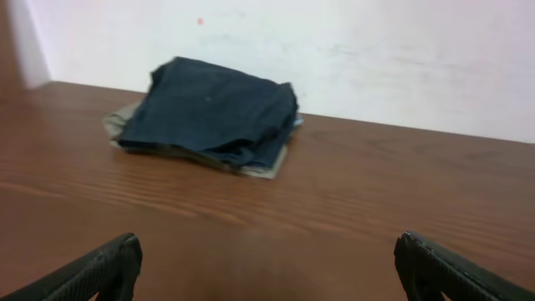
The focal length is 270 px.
Looking at the image, how far left or right of the fingertips is the cloth near column 214, row 111 (centimeters)? Return JSON. Count left as positive.
Answer:
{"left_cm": 8.6}
how much further forward from the fingertips to the cloth near column 214, row 111
Report lengths in centimeters. Return JSON.
Answer:
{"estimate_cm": 33.6}
